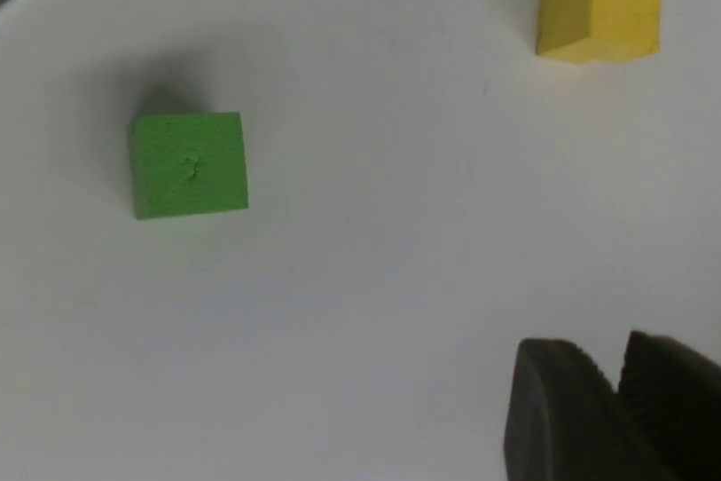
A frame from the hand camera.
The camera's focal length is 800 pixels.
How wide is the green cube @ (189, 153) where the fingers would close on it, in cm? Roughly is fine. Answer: Around 4 centimetres across.
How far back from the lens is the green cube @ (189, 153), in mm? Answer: Estimated at 263 millimetres.
